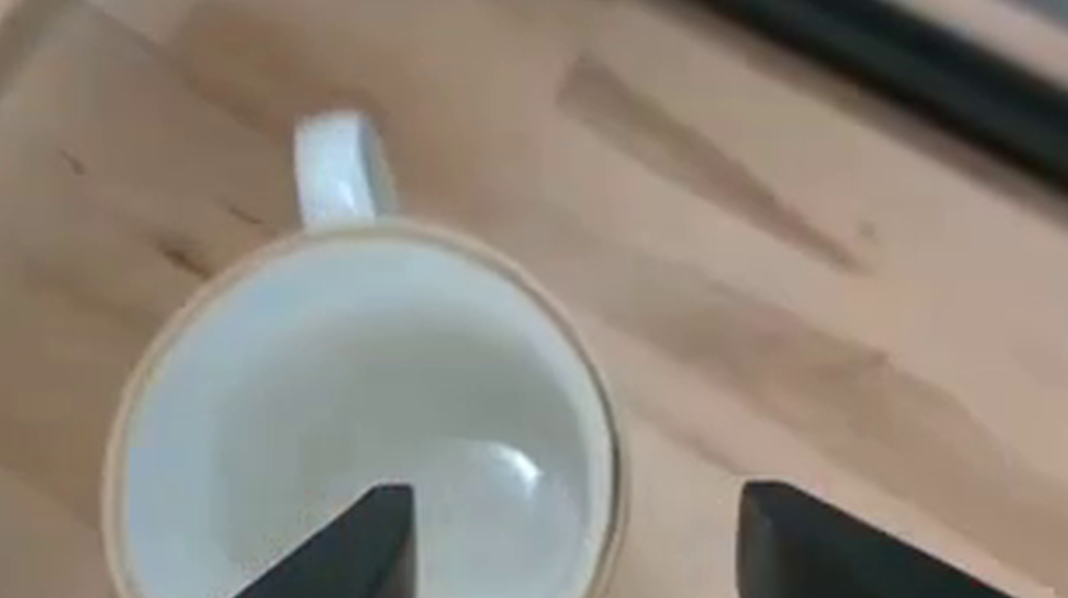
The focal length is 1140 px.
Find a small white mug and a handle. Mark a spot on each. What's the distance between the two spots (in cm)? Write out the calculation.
Small white mug: pixel (369, 361), depth ≈ 22.8 cm
Handle: pixel (344, 187), depth ≈ 23.3 cm
Gap across the image ≈ 3.6 cm
Depth gap = 23.3 − 22.8 = 0.5 cm
Total distance = √(gap across the image² + depth gap²) = √(3.6² + 0.5²) = 3.6 cm
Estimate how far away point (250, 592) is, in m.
0.082
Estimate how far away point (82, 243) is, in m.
0.350
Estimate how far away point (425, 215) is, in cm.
33.6
